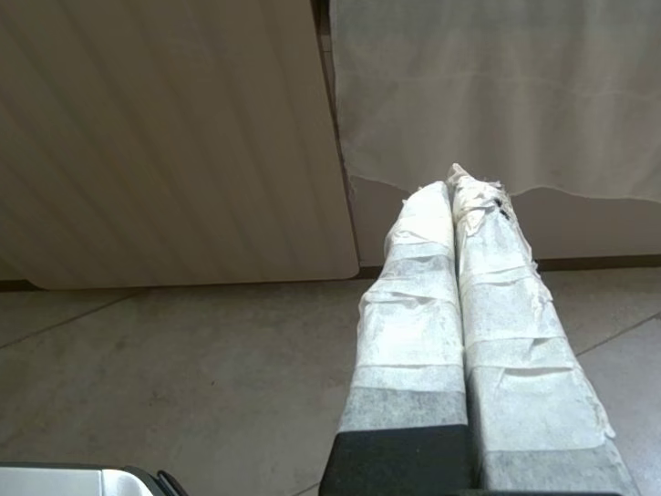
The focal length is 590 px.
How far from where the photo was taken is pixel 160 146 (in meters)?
0.547

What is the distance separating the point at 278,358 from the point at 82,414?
0.245 m

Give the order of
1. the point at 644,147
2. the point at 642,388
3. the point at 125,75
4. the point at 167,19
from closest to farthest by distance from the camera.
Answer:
the point at 167,19
the point at 125,75
the point at 644,147
the point at 642,388

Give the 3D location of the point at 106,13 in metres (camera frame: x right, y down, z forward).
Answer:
(-0.152, -0.161, 0.419)

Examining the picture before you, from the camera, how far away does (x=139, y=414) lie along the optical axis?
0.760 m

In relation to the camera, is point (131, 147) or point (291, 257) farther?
point (291, 257)

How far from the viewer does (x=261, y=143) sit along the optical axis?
0.538 m

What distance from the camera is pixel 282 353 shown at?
2.533ft

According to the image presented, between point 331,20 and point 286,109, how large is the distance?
91mm

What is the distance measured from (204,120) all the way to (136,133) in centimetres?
6.5

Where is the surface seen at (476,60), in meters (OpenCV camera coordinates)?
(0.116, -0.149, 0.455)

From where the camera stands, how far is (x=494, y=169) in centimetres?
56.1

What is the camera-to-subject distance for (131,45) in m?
0.444

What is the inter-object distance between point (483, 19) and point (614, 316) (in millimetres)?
476

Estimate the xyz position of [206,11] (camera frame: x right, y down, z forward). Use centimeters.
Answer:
(-8.4, -16.3, 41.3)

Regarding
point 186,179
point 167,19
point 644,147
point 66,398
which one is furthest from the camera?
point 66,398

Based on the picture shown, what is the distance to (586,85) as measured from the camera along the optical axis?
1.520 ft

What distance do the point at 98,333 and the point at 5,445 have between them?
6.37 inches

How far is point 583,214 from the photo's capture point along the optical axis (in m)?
0.641

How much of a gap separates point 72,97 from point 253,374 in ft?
1.322

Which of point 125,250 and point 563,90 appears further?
point 125,250

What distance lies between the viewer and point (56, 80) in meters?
0.480
